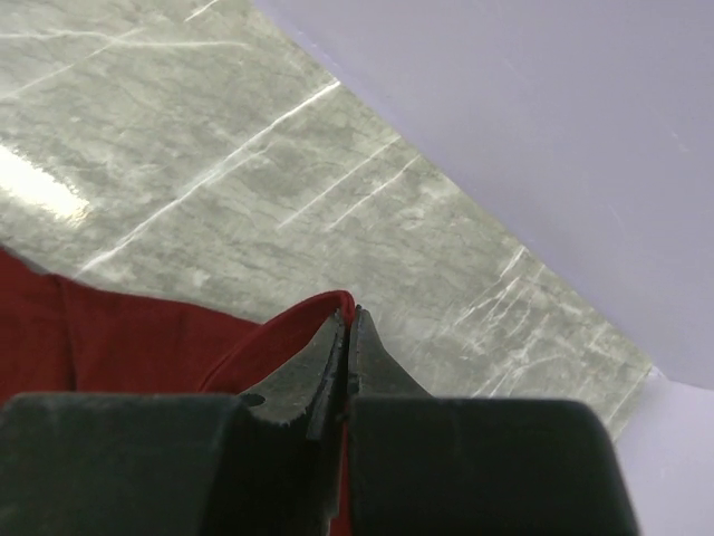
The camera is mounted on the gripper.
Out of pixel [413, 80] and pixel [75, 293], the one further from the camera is pixel [413, 80].
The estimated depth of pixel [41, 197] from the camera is 19.3 cm.
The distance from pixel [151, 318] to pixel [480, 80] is 18.9 cm.
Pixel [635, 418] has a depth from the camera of 34.6 cm.
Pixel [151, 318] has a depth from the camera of 20.5 cm.
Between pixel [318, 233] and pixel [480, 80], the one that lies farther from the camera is pixel [318, 233].
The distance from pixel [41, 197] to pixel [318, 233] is 12.9 cm.
